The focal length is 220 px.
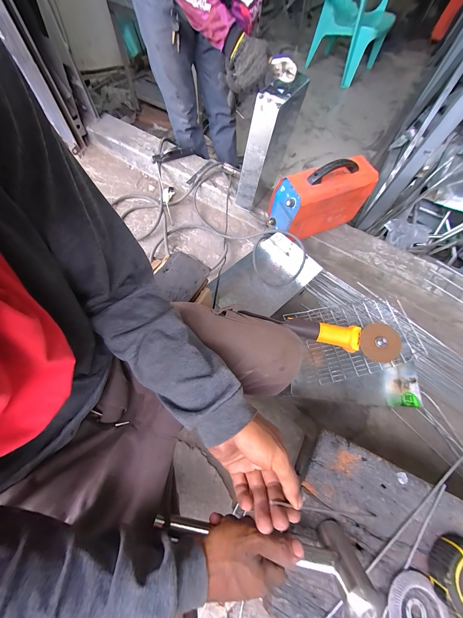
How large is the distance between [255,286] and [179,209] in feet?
1.866

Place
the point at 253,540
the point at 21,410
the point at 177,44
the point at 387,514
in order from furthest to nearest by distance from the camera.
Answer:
the point at 177,44, the point at 387,514, the point at 253,540, the point at 21,410

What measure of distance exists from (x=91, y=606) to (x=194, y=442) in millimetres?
555

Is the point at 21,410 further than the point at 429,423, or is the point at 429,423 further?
the point at 429,423

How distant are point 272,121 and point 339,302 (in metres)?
0.658

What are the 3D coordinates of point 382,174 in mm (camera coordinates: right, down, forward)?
(990, -881, 1460)

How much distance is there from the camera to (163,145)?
104.7cm

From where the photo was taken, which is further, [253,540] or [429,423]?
[429,423]

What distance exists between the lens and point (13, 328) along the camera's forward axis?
0.508ft

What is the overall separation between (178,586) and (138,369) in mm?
210

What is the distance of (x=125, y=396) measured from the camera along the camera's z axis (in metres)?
0.371

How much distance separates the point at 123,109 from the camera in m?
1.699

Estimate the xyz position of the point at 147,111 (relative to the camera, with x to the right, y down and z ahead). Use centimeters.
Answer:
(-63.8, -151.0, 169.8)

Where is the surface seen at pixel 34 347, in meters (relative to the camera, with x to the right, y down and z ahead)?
(-0.151, 0.030, 0.170)

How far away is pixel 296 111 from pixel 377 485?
2.211m

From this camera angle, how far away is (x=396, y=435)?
71.6 cm

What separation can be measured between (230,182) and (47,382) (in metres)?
1.039

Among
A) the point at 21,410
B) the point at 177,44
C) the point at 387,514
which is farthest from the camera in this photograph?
the point at 177,44

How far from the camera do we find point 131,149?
104.0 centimetres

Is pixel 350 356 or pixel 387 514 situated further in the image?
pixel 350 356

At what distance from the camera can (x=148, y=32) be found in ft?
2.546

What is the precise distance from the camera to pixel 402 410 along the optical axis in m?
0.754

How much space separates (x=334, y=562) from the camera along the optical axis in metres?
0.269
